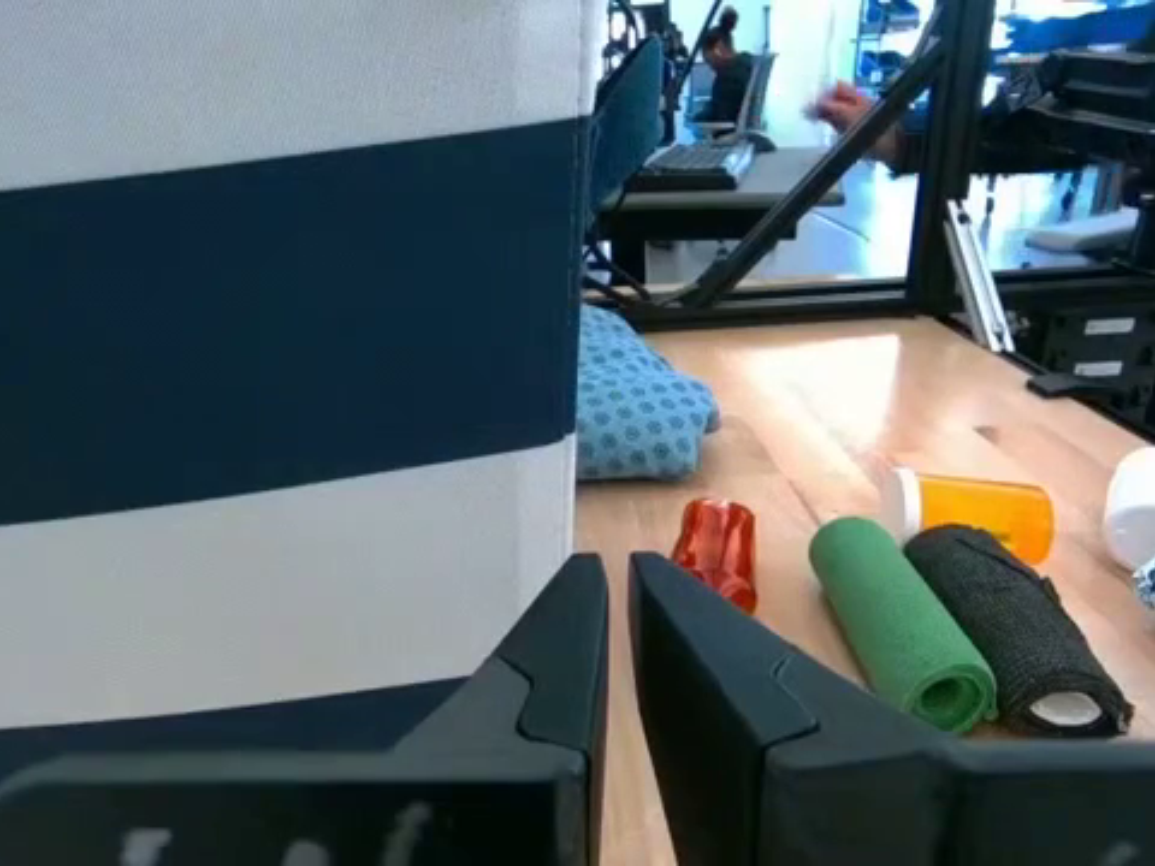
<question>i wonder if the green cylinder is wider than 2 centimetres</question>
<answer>yes</answer>
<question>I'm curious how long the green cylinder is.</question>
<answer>around 10.2 centimetres</answer>
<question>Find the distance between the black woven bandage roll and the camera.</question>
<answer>around 30.8 centimetres</answer>
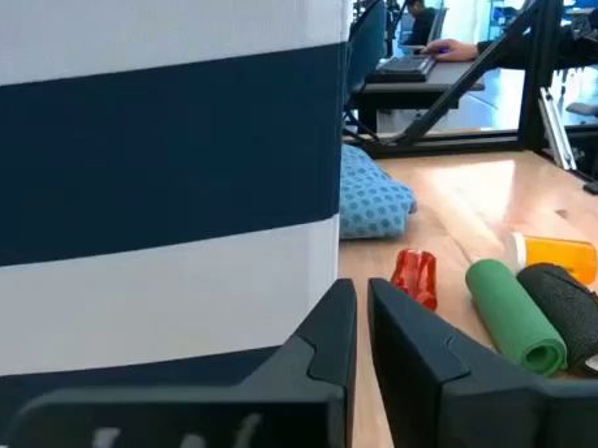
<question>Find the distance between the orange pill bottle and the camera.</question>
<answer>around 36.9 centimetres</answer>
